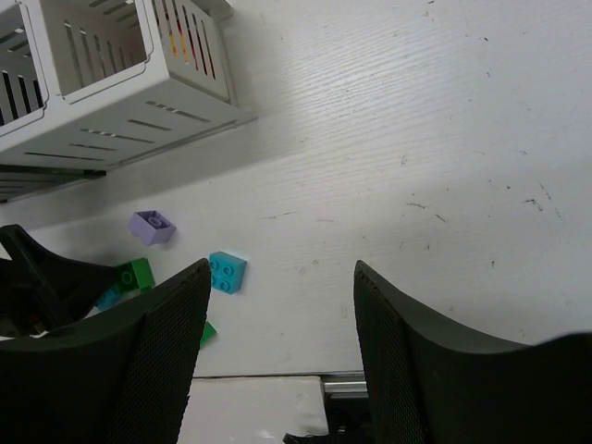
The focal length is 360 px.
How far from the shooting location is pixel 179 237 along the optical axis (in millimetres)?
383

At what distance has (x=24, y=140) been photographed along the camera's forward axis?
0.261m

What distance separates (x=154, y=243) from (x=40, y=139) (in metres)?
0.140

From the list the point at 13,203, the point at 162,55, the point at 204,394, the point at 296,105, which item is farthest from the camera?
the point at 13,203

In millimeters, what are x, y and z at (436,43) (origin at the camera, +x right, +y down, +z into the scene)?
(112, -147, 287)

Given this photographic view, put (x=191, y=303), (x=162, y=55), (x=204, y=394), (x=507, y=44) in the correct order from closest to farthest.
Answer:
(x=191, y=303)
(x=162, y=55)
(x=507, y=44)
(x=204, y=394)

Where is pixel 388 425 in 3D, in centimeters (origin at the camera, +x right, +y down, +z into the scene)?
(2.3, 5.0, 9.1)

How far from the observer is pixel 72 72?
0.257m

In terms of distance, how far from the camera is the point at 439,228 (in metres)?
0.302

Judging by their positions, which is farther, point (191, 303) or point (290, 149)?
point (290, 149)

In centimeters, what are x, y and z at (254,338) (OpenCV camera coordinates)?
(-4.2, 11.3, 36.8)

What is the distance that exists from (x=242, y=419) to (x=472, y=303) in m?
0.259

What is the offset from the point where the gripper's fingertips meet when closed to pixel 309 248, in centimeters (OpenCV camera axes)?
(1.9, 0.3, 19.0)

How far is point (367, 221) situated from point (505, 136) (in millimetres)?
126

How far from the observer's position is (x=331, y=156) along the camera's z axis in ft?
1.062

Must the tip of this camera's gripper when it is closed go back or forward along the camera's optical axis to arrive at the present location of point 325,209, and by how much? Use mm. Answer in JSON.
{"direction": "forward", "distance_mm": 181}

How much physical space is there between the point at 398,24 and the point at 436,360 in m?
0.306

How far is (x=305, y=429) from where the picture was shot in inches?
14.09

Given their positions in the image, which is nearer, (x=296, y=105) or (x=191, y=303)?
(x=191, y=303)

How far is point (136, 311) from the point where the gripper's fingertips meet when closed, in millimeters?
67

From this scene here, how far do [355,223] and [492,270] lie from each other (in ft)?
0.386

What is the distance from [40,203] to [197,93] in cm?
31.7

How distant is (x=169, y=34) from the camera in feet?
0.793

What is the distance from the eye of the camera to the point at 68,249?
435 millimetres

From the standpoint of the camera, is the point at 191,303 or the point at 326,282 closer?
the point at 191,303

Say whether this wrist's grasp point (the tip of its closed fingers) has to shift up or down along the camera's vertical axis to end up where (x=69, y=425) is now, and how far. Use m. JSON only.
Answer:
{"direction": "down", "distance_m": 0.018}

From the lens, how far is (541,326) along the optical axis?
0.939ft
